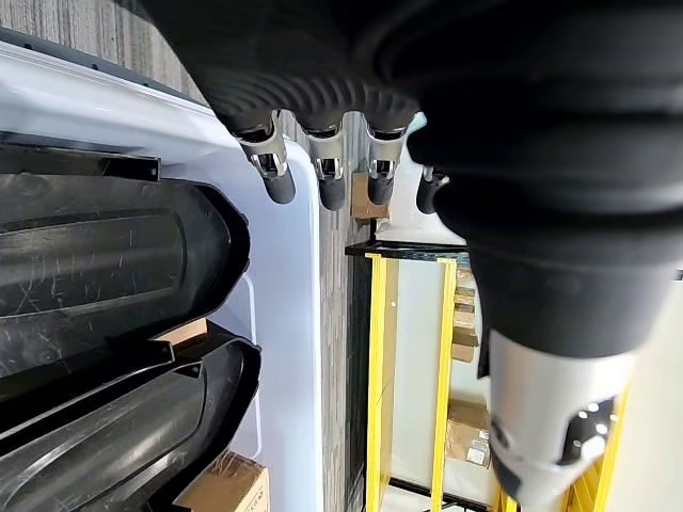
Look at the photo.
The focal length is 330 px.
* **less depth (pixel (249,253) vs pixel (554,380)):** pixel (554,380)
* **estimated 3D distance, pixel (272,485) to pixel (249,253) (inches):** 11.4
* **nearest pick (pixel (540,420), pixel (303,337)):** pixel (540,420)
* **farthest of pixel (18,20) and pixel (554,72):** pixel (18,20)
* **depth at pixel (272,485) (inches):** 16.3
